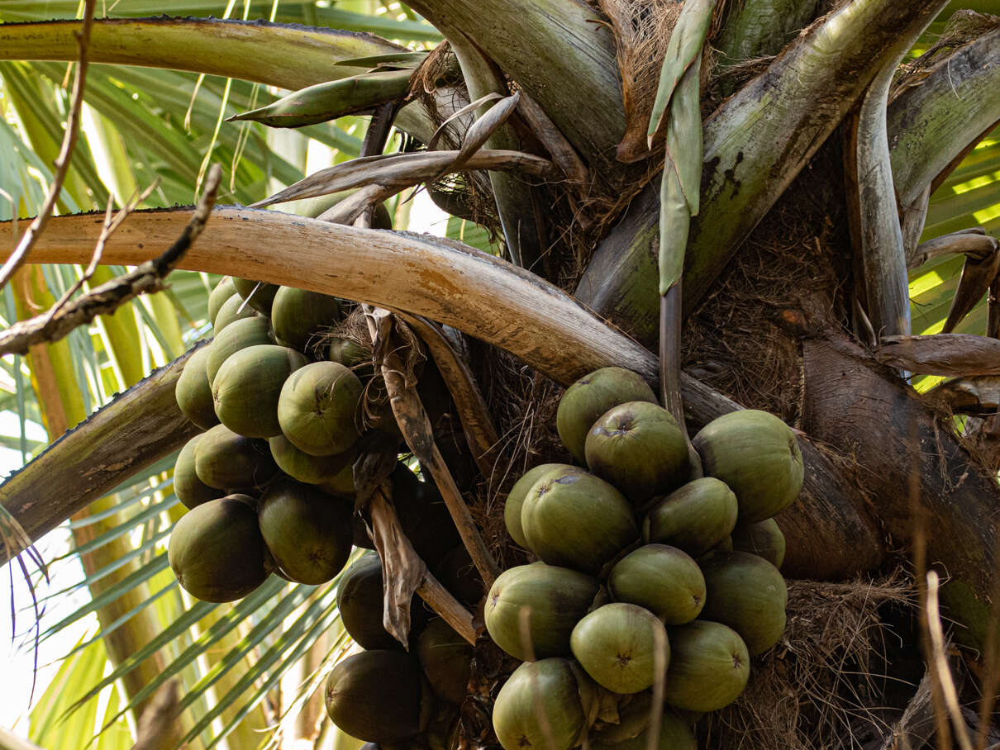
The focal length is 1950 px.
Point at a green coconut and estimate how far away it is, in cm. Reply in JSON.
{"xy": [576, 519], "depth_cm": 213.6}
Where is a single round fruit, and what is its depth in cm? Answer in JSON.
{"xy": [537, 609], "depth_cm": 212.5}
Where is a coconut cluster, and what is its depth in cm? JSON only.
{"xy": [640, 586], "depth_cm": 210.1}
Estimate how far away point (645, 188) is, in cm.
245.8
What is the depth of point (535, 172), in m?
2.525
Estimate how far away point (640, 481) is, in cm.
216.4
